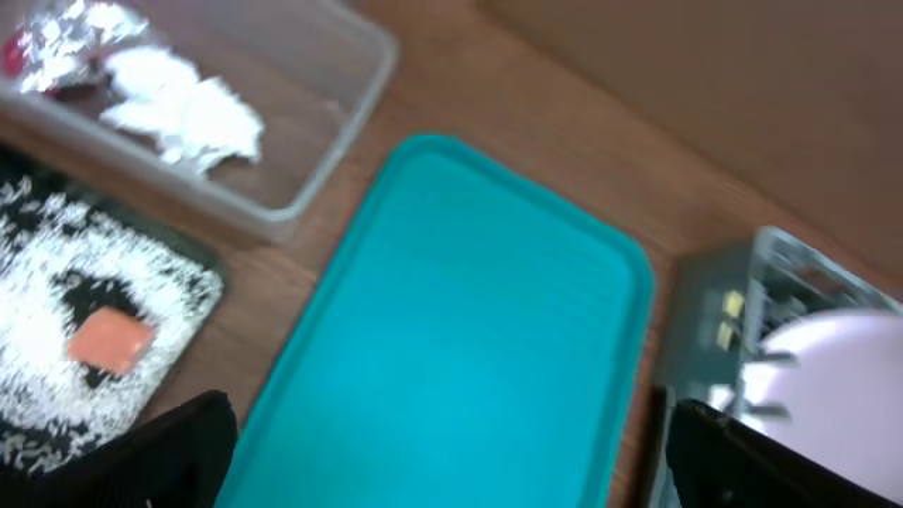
The small orange food cube lies ahead of the gripper tips, along the gripper axis, by 182 millimetres.
Relative to the end effector, the small orange food cube falls on the left.
